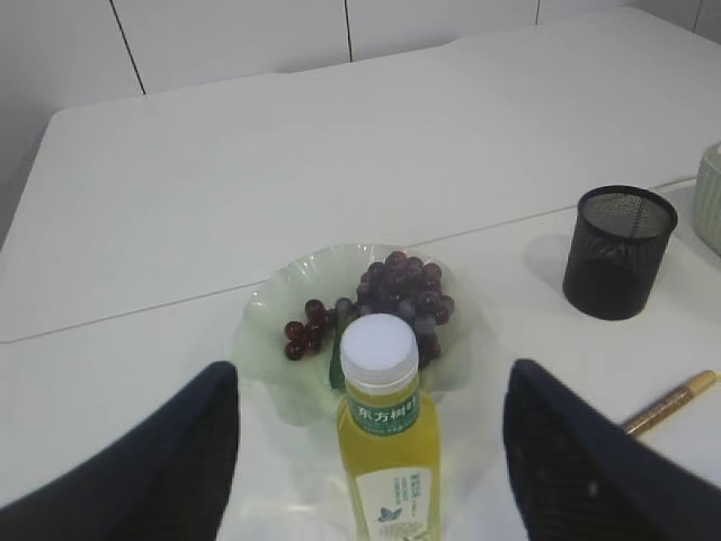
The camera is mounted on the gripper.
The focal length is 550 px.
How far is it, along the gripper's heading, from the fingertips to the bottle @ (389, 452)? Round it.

About 6 in along the axis.

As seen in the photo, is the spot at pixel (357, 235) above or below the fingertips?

The spot at pixel (357, 235) appears above the fingertips in the photo.

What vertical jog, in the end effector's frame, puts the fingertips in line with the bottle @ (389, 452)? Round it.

Go 6 in down.

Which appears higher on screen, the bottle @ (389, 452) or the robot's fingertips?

In the picture, the robot's fingertips appear higher than the bottle @ (389, 452).

